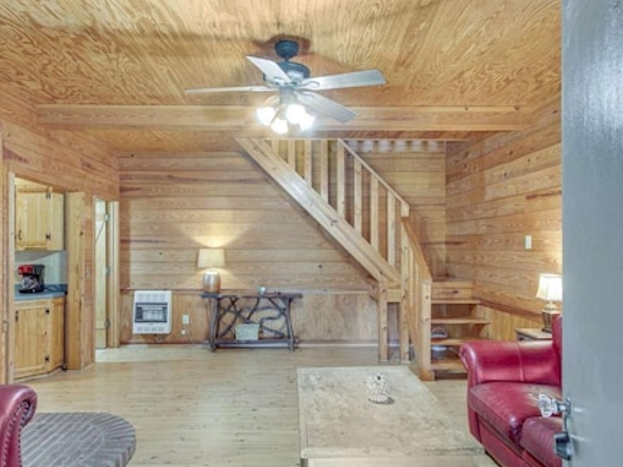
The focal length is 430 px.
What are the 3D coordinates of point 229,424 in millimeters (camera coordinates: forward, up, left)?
(3161, -1432, 621)

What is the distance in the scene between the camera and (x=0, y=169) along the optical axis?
320 centimetres

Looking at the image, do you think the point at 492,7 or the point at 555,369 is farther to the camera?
the point at 555,369

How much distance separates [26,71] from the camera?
297 cm

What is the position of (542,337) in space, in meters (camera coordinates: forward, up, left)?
(3.28, -0.79, -1.74)

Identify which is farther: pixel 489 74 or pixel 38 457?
pixel 489 74

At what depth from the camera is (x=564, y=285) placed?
3.60ft

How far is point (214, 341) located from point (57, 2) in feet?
13.3

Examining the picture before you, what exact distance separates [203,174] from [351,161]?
197 centimetres

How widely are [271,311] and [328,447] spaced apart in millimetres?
4028

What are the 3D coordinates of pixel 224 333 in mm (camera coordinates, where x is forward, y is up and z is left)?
(5563, -1314, 1146)

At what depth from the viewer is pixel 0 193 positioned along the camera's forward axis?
3197 mm

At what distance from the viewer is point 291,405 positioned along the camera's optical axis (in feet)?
11.6

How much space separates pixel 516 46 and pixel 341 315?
3.78 m

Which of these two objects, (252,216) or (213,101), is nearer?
(213,101)

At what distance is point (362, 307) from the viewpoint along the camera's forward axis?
5.63m

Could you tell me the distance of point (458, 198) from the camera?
5.46 m

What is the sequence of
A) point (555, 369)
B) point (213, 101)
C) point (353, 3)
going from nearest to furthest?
point (353, 3), point (555, 369), point (213, 101)

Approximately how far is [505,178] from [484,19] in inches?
90.7

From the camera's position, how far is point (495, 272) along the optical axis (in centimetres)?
457

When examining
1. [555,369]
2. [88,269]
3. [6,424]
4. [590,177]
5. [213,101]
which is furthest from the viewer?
[88,269]

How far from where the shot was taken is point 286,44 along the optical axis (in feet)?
8.26

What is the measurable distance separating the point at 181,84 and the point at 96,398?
9.11 feet
